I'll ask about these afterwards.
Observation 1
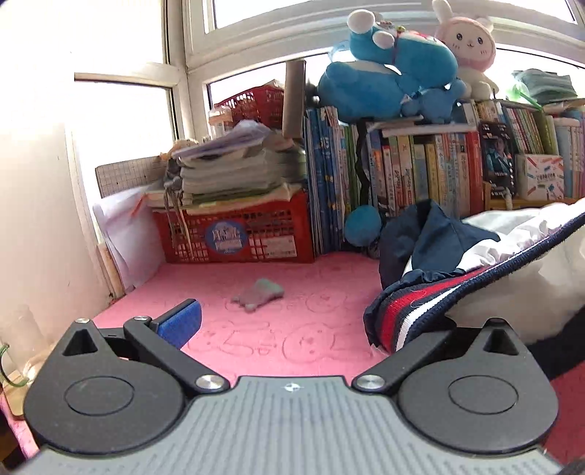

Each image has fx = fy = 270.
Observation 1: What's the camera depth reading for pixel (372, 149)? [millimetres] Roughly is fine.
About 493 millimetres.
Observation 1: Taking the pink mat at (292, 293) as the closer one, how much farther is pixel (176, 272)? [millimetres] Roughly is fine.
142 millimetres farther.
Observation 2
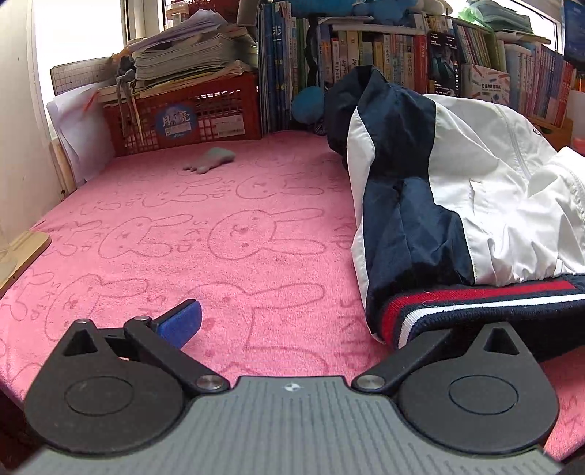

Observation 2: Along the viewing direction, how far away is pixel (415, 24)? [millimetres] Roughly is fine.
428 millimetres from the camera.
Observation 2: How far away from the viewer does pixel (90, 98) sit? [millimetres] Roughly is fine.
That's 427 millimetres.
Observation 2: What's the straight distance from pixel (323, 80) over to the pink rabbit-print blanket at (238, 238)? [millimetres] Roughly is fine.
About 427 millimetres apart.
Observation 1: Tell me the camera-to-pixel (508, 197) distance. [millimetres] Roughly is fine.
About 414 millimetres from the camera.
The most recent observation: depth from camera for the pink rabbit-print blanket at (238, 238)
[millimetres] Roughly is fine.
Its depth is about 234 millimetres.
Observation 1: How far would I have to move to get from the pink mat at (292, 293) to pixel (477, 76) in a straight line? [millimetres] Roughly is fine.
I'd say 620 millimetres.
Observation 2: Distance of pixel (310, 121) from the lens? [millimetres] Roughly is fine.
The camera is 501 millimetres from pixel (310, 121).
